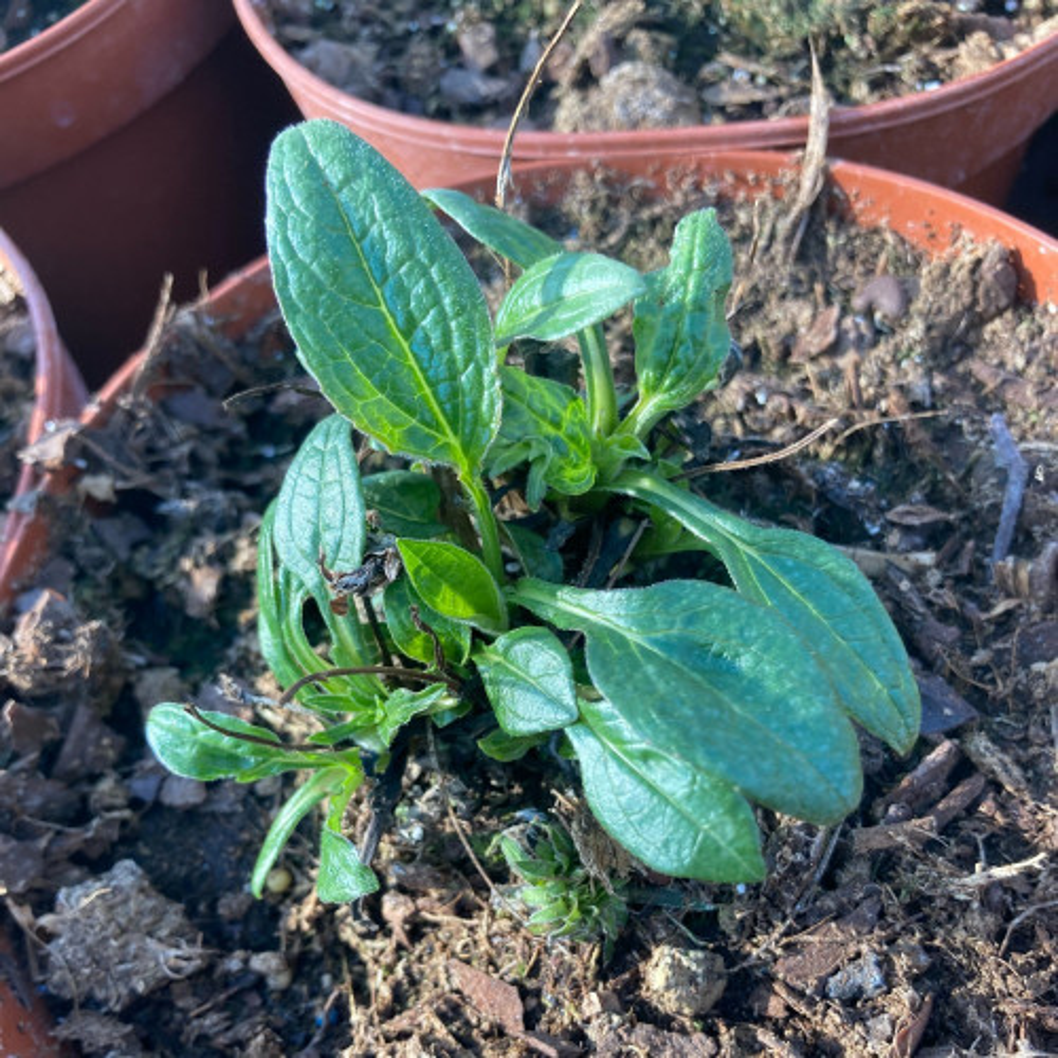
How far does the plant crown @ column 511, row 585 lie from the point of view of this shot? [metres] Around 0.265 m
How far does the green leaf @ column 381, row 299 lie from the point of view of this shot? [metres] Around 0.245 m
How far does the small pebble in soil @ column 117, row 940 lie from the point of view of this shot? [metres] Around 0.282 m
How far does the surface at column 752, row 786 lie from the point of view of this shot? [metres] Around 0.215 m
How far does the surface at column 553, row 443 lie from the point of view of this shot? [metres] Around 0.263 m
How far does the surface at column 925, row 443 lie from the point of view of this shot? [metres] Around 0.305 m
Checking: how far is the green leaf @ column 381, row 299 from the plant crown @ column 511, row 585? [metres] Around 0.049 m
